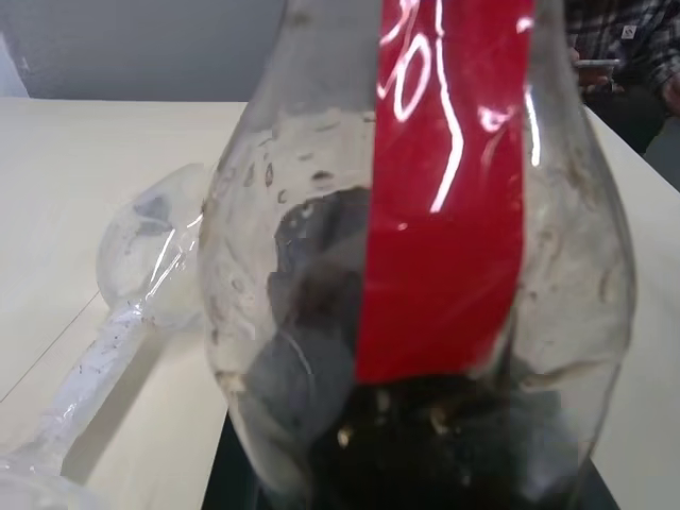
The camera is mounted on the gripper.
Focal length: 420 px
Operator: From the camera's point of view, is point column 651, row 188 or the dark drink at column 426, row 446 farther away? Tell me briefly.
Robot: The more distant is point column 651, row 188.
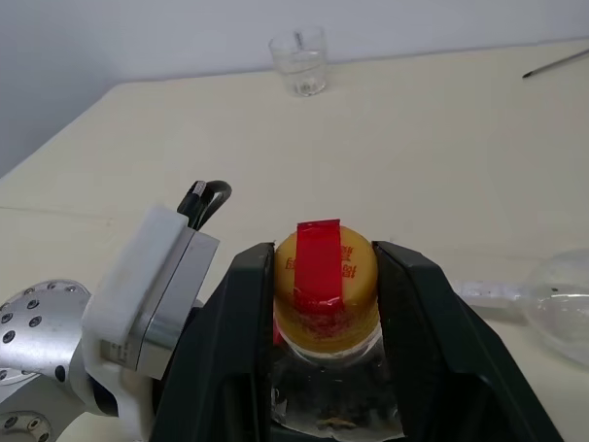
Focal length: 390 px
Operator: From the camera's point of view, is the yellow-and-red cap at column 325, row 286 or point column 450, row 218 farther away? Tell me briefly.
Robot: The more distant is point column 450, row 218.
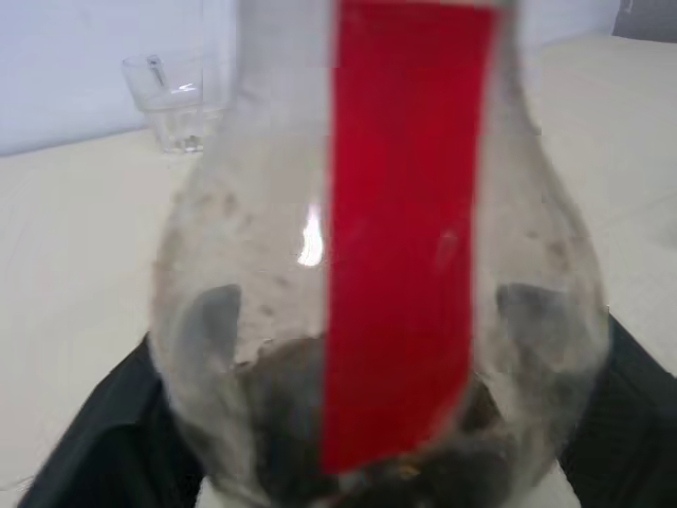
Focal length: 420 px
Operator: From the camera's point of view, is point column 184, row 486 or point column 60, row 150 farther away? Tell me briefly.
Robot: The more distant is point column 60, row 150.
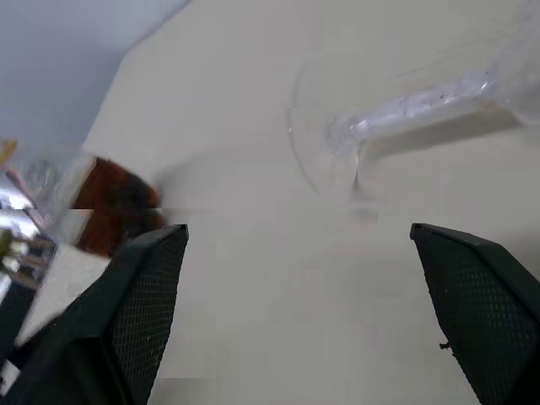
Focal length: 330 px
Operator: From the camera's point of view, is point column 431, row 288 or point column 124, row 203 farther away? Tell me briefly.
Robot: The more distant is point column 124, row 203.
